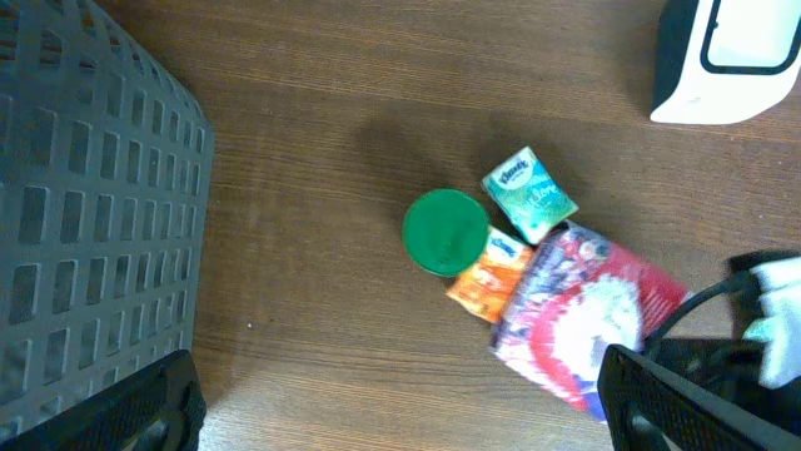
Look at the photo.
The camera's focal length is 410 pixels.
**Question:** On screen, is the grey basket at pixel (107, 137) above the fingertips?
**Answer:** Yes.

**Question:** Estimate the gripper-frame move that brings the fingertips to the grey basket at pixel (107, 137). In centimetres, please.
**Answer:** left: 17.5 / up: 1.5 / forward: 16.7

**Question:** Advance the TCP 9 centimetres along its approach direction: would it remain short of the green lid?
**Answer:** Yes.

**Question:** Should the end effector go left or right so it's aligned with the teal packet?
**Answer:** right

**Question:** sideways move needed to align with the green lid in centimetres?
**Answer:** right: 3.3

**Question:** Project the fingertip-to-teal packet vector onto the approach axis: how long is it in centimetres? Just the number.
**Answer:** 25.9

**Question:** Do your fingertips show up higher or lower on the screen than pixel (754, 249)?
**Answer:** Lower.

